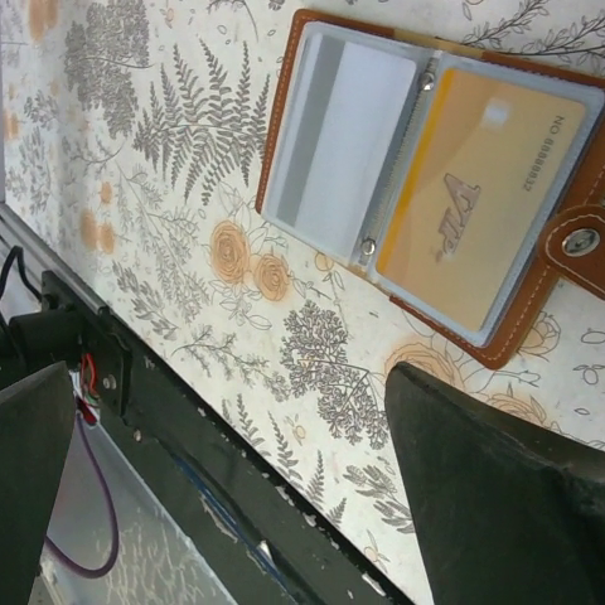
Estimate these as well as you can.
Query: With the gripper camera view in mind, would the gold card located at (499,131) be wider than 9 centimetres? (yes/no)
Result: no
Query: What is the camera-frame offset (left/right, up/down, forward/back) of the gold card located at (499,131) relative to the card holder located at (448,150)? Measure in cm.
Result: right: 1.2 centimetres, up: 0.2 centimetres, back: 1.6 centimetres
